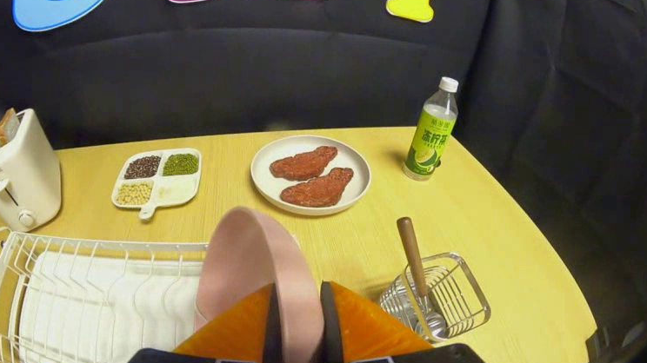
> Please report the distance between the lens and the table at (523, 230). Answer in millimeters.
I'd estimate 418 millimeters.
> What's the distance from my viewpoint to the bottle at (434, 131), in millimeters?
Estimated at 427 millimeters.
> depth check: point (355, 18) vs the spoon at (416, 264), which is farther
Point (355, 18) sits farther back.
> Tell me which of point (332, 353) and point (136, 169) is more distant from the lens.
That's point (136, 169).
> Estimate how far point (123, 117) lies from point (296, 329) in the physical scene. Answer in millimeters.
626 millimeters or so.
